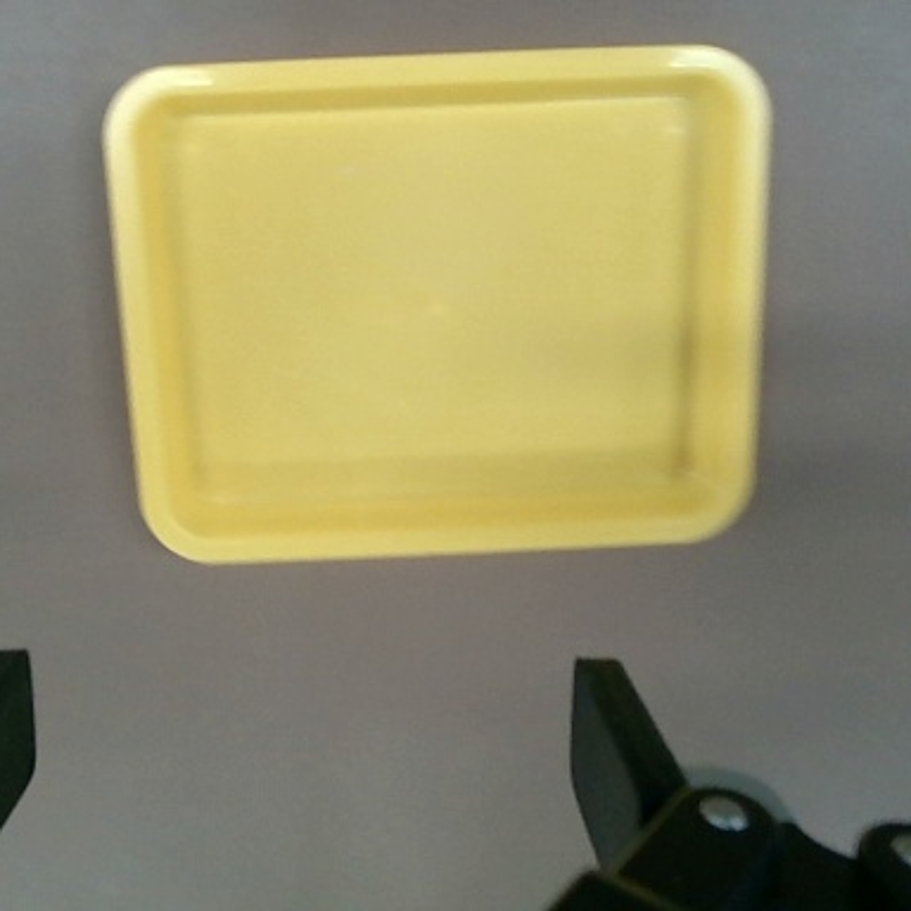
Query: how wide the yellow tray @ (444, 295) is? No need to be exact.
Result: about 0.33 meters
